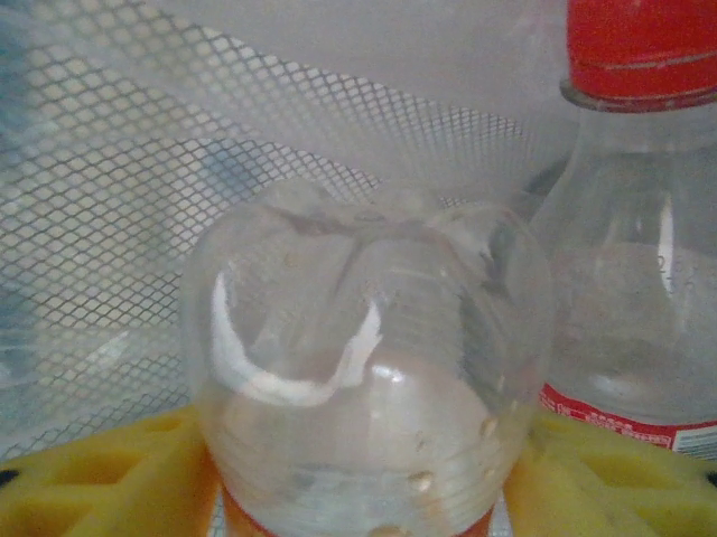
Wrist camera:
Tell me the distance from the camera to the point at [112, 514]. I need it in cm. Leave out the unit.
5.5
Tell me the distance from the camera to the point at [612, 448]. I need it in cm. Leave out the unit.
7.2
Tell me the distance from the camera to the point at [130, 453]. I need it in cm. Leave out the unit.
7.1
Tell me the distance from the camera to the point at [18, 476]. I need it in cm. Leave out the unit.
6.3
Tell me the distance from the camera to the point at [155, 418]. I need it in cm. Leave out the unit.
8.3
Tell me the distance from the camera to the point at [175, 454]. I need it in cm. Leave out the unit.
7.2
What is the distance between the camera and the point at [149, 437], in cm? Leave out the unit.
7.5
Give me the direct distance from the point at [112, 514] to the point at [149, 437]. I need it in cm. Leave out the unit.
2.0
